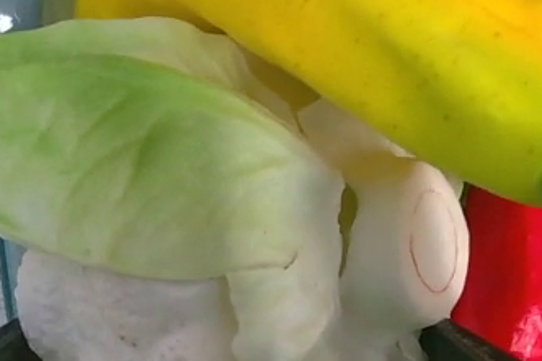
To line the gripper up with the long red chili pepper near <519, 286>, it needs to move 7 cm right.
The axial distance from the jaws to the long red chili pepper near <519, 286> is 1 cm.
